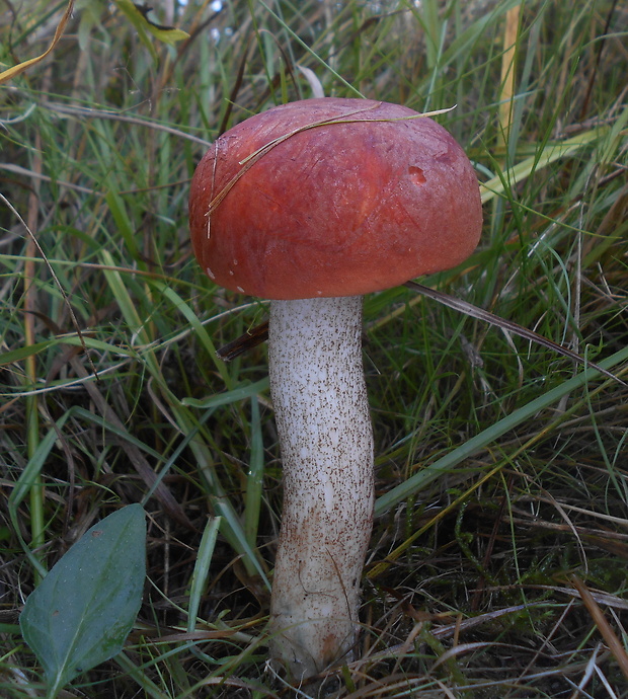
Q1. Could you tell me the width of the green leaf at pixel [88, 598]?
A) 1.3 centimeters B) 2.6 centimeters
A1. B

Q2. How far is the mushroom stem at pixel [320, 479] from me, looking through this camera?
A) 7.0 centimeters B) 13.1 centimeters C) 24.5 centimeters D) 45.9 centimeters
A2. C

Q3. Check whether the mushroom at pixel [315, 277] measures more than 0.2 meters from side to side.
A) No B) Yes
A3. A

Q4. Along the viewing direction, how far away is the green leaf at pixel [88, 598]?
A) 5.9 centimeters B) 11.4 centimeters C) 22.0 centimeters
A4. C

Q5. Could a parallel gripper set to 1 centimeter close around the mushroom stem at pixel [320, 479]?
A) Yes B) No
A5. B

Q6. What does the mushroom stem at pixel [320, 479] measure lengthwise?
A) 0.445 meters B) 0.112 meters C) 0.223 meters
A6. B

